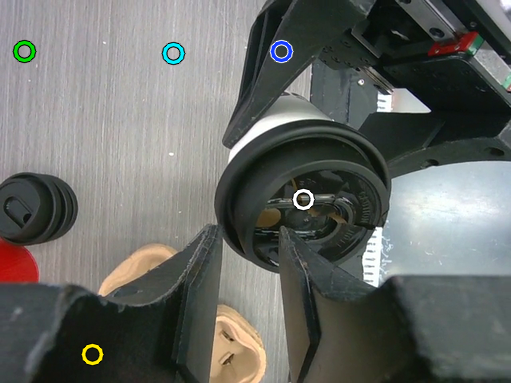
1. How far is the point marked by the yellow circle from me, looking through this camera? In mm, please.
37mm.
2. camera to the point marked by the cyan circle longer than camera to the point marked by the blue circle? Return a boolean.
True
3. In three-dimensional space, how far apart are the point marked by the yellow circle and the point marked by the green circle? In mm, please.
507mm.
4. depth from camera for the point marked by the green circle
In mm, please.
405mm.
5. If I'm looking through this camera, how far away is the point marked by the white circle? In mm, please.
145mm.
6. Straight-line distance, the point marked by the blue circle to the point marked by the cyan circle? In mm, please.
345mm.
